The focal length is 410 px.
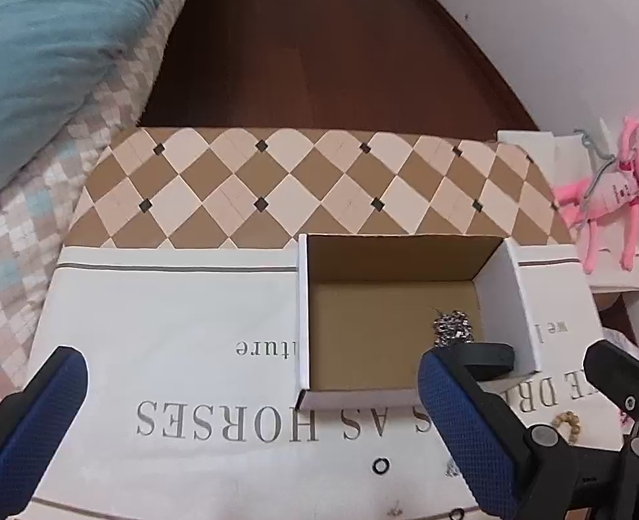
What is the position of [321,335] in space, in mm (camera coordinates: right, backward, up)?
(2, -335, -63)

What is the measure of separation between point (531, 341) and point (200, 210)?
32.5 cm

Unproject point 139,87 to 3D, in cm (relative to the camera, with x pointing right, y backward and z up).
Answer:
(-26.8, -53.1, 26.4)

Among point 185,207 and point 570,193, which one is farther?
point 570,193

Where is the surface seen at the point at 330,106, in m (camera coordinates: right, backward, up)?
(0.044, -1.203, 0.475)

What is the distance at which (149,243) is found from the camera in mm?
363

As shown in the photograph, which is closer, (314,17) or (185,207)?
(185,207)

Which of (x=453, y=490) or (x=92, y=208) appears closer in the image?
(x=453, y=490)

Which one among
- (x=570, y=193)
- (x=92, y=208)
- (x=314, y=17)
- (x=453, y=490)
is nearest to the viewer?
(x=453, y=490)

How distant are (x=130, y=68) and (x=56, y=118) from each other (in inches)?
8.02

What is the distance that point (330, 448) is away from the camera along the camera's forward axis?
0.945ft

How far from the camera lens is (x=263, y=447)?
0.283 metres

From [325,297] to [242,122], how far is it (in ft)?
2.992

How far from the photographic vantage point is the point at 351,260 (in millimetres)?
335

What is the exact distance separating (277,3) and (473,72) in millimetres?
936

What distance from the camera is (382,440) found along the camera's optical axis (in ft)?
0.968

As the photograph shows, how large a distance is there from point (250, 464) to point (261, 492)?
0.024 meters

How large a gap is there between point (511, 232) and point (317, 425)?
29.1cm

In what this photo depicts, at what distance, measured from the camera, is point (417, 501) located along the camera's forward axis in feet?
0.886

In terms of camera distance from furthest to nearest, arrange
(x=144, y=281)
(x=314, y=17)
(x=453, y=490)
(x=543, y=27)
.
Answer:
1. (x=314, y=17)
2. (x=543, y=27)
3. (x=144, y=281)
4. (x=453, y=490)

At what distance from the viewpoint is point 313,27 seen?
1479 mm

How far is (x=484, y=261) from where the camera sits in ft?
1.149

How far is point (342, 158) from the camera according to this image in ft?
1.467
